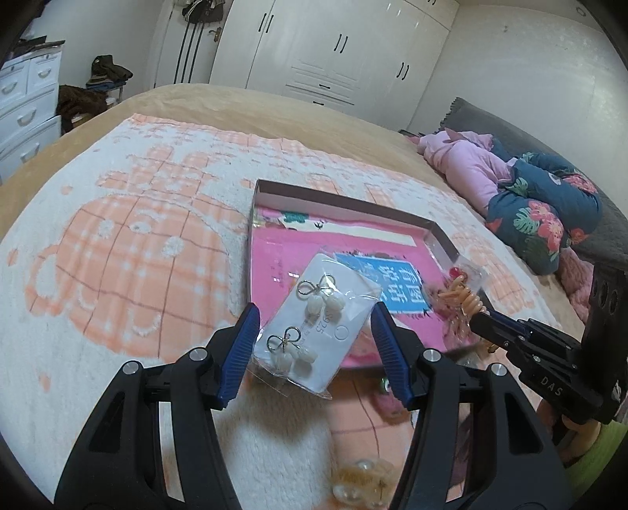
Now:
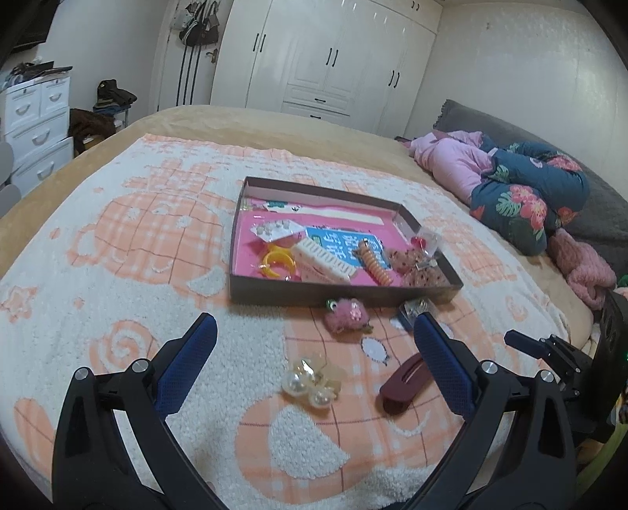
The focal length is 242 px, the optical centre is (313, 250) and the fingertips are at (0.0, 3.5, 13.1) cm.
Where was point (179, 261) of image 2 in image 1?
[169, 316]
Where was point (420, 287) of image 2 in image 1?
[468, 340]
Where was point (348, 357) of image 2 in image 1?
[400, 442]
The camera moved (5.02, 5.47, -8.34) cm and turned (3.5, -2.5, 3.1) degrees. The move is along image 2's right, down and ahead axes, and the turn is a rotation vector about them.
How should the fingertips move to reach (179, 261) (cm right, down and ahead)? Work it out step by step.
Match in image 1: (169, 316)
Lens distortion: too large to triangulate
Estimated depth ≈ 24.5 cm
Right of the camera ≈ -15.3 cm
Down from the camera ≈ 1.3 cm
From the fingertips = (right, down, depth) − fingertips = (-15.3, 1.3, 24.5) − (0.0, 3.5, 13.1) = (-15.3, -2.2, 11.4) cm
Between the fingers? no
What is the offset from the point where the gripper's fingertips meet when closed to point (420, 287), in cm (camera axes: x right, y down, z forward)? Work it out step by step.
Match in image 1: (468, 340)
Lens distortion: too large to triangulate
Estimated depth ≈ 26.2 cm
Right of the camera ≈ 12.4 cm
Down from the camera ≈ 4.4 cm
From the fingertips = (right, down, depth) − fingertips = (12.4, 4.4, 26.2) − (0.0, 3.5, 13.1) = (12.4, 0.9, 13.1) cm
Between the fingers? no
